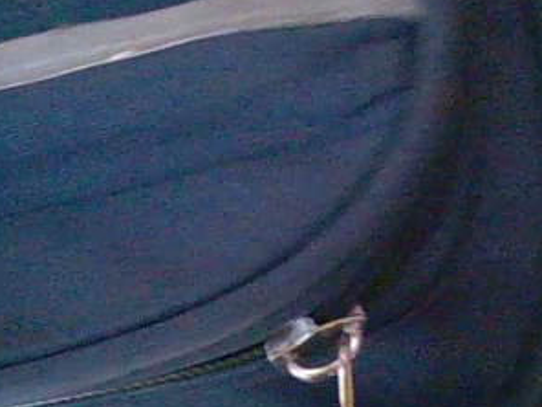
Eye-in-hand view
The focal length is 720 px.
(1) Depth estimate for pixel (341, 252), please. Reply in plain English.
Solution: The scene depth at pixel (341, 252) is 96 millimeters.
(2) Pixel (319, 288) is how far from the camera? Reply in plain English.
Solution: As far as I can tell, pixel (319, 288) is 96 millimeters from the camera.
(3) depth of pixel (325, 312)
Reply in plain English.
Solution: The distance from the camera to pixel (325, 312) is 98 millimeters.
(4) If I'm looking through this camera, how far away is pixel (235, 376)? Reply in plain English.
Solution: From the lens, pixel (235, 376) is about 107 millimeters away.
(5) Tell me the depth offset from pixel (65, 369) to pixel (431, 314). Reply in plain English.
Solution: Along the viewing axis, pixel (431, 314) lies beyond pixel (65, 369) by 23 millimeters.
